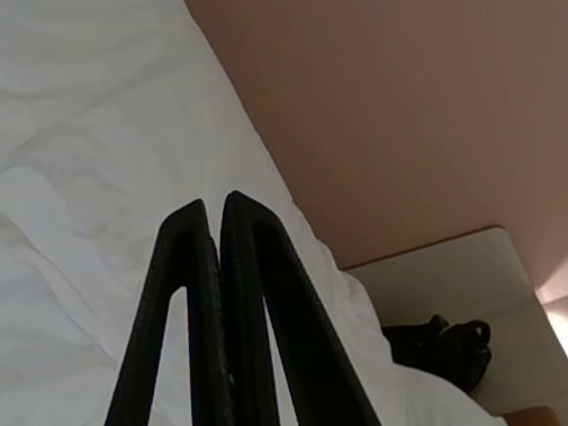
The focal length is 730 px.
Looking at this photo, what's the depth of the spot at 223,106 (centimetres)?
Around 185.3cm.
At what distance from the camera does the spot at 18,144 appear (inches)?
Around 31.0in.
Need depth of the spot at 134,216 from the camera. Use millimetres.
Around 1034mm.
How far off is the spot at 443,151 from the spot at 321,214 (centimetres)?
Around 53.2cm.
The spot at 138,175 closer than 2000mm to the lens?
Yes.
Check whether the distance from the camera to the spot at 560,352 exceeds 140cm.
Yes.
